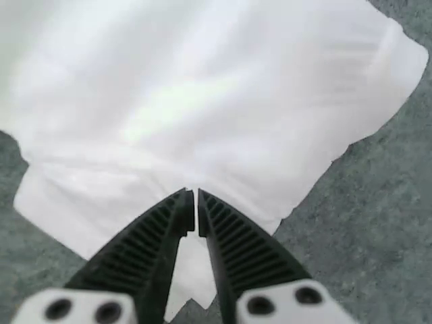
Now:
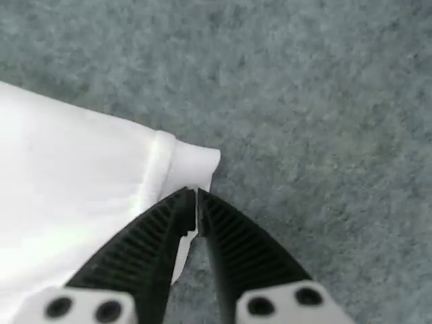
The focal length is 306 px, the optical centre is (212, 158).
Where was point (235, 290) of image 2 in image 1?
on the gripper
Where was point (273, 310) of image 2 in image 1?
on the gripper
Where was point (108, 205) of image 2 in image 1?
[334, 60]
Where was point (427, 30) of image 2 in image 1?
out of view
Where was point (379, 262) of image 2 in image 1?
out of view
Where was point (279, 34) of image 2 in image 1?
out of view
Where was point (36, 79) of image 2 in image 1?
out of view
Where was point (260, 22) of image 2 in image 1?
out of view
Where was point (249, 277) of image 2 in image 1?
on the gripper
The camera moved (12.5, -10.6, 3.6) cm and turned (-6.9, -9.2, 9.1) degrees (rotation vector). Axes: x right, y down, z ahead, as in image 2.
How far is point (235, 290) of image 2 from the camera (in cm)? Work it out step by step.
Match in image 1: it moves with the camera, so can't triangulate
Depth ≈ 8.0 cm
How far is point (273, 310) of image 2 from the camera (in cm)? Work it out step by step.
Match in image 1: it moves with the camera, so can't triangulate
Depth ≈ 7.2 cm
